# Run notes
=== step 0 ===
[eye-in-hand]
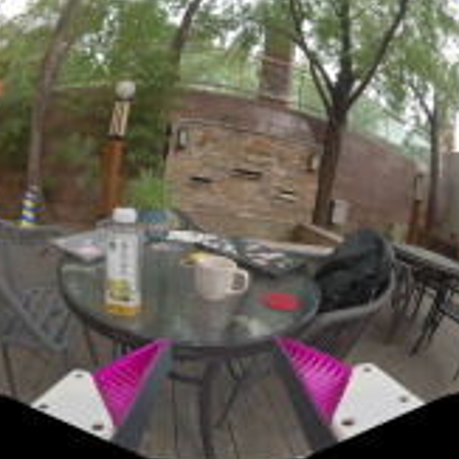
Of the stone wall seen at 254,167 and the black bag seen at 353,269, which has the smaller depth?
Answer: the black bag
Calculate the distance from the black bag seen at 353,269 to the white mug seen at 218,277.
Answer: 1.8ft
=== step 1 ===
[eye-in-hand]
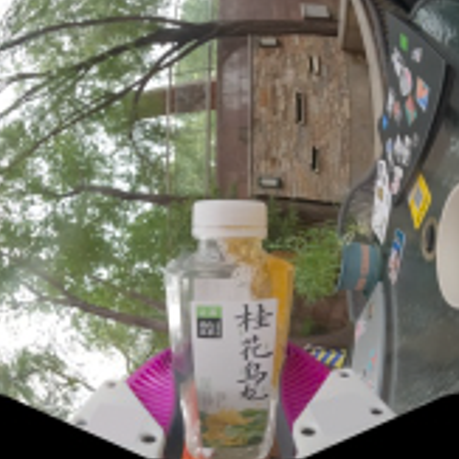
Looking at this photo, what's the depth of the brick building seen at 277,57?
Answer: 9.3ft
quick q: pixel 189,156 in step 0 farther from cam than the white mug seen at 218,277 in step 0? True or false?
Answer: true
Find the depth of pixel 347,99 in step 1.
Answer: 8.8ft
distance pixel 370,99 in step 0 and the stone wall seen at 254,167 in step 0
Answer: 9.3ft
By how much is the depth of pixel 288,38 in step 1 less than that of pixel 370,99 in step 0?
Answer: 3.3ft
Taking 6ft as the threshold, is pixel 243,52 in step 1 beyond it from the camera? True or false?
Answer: true
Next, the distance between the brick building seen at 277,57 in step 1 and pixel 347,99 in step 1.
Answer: 3.8ft
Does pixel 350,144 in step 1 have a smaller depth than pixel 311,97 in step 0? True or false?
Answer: true
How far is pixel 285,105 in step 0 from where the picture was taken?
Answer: 11.8ft
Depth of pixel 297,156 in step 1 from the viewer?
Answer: 10.2ft
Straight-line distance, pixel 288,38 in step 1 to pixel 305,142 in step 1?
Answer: 5.6ft
